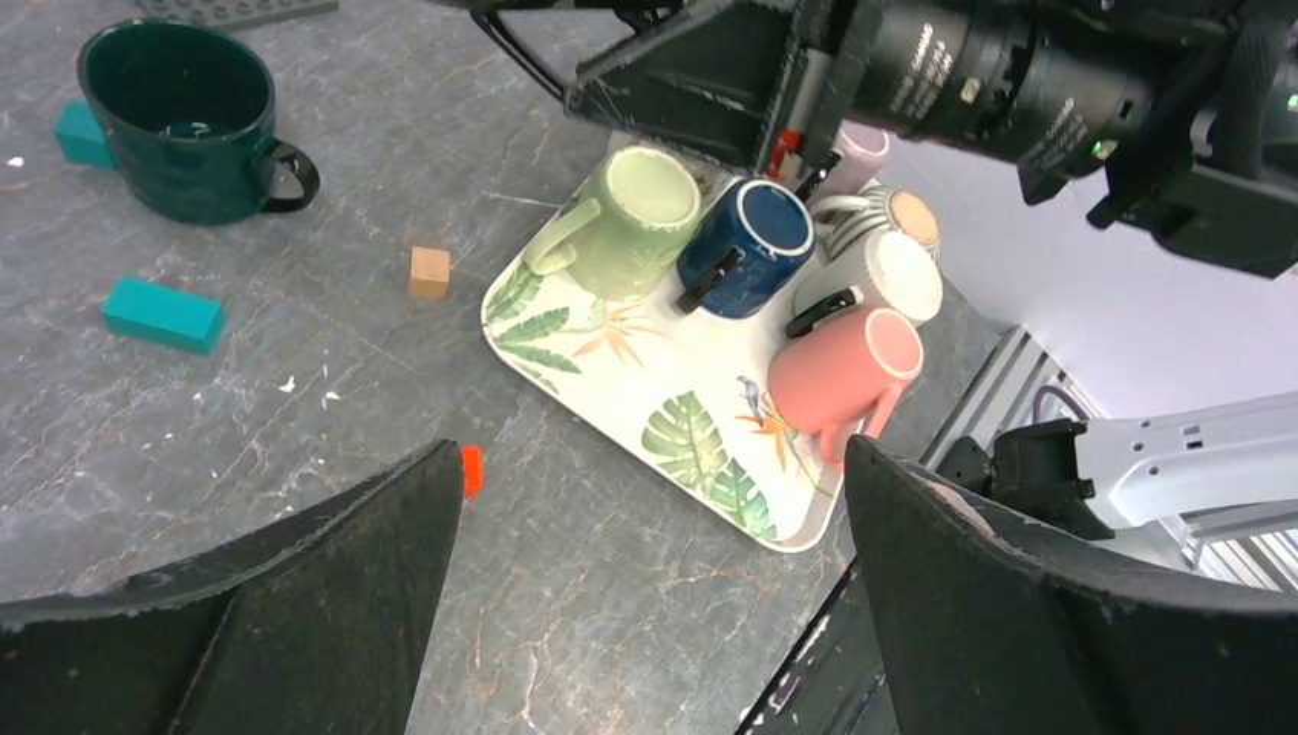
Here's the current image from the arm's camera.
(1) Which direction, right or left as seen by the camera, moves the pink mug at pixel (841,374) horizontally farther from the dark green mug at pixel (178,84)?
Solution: right
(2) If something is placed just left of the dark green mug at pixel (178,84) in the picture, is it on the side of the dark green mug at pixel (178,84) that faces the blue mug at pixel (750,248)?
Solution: no
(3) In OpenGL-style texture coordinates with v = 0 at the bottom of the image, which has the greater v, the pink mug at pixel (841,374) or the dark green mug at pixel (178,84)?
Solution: the dark green mug
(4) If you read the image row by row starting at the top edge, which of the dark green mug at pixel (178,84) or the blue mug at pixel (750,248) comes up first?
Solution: the dark green mug
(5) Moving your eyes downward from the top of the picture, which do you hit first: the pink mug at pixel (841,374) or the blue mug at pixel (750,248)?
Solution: the blue mug
